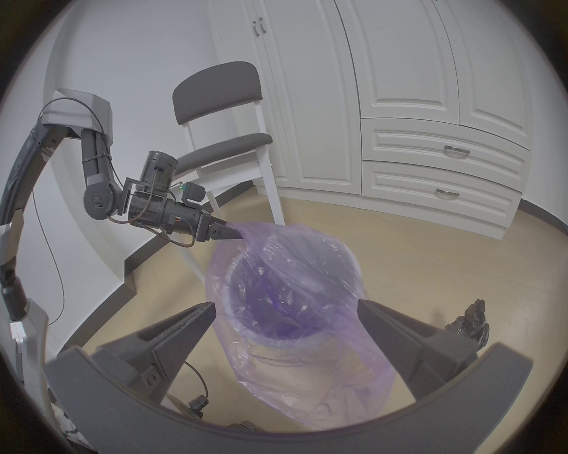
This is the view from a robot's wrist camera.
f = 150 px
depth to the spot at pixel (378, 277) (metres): 0.438
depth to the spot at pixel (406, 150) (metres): 0.473
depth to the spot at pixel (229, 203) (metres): 1.215
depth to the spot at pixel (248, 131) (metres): 0.890
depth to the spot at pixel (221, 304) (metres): 0.213
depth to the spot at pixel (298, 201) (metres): 0.979
